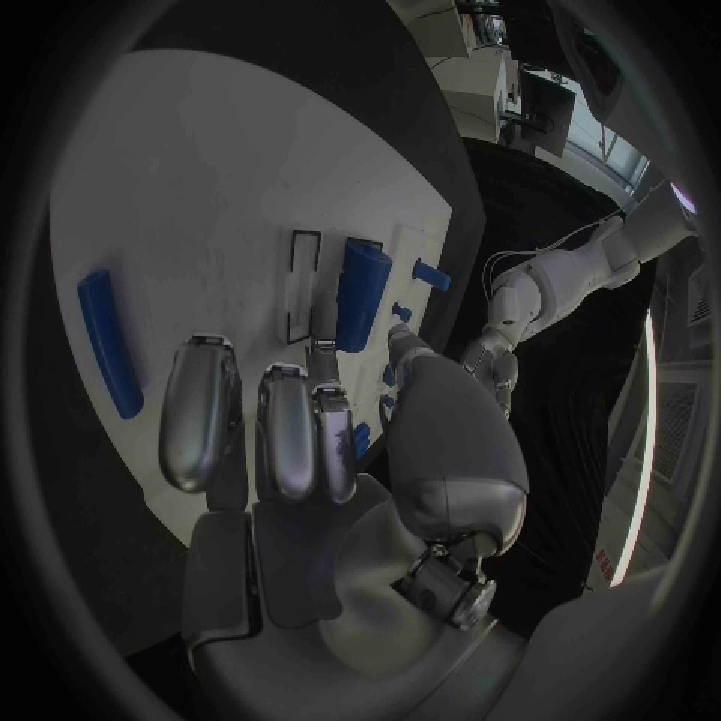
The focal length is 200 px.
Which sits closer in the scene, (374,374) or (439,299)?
(374,374)

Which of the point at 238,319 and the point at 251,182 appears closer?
the point at 251,182

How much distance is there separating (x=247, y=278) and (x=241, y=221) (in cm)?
2.5

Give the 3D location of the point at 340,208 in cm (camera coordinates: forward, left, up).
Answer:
(12.3, 1.0, 8.3)

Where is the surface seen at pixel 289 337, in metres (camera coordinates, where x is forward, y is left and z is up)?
(0.122, 0.041, 0.011)

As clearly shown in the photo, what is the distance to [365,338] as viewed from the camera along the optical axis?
0.153 m

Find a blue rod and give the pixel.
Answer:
(108, 343)

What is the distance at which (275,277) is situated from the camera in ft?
0.359

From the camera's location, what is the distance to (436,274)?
20.9 centimetres

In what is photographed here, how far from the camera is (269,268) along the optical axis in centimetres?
10.4

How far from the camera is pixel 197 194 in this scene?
2.38 inches

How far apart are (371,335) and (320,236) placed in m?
0.121

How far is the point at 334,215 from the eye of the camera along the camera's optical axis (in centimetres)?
12.2

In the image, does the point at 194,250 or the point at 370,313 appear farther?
the point at 370,313

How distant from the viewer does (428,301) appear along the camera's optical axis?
33.2cm

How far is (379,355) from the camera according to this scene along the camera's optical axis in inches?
9.85

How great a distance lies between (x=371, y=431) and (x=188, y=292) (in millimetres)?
342

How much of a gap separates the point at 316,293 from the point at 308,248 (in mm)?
25
